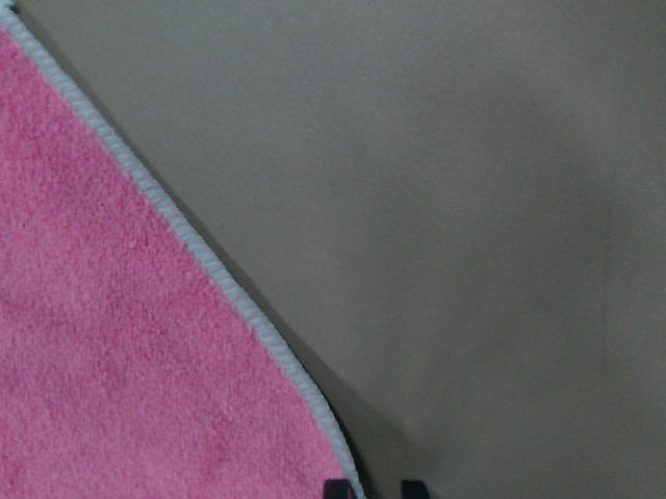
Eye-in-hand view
### What's the depth to the spot at pixel (300, 257)?
1) 16.2 cm
2) 9.0 cm
1)

### Is the distance from the camera to the spot at pixel (24, 171) smaller than the distance from the camera to the spot at pixel (568, 129)?
1) Yes
2) No
2)

### Less than 8 cm from the camera: is that where the spot at pixel (63, 93) is?
1) No
2) Yes
1)

### What's the 3D distance the spot at pixel (442, 476) to the spot at pixel (24, 171)?
1) 4.7 cm
2) 2.4 cm
3) 9.3 cm
4) 18.5 cm
4)

### Identify whichever of the spot at pixel (123, 323) and the spot at pixel (502, 240) lies farther from the camera.
1) the spot at pixel (502, 240)
2) the spot at pixel (123, 323)
2)

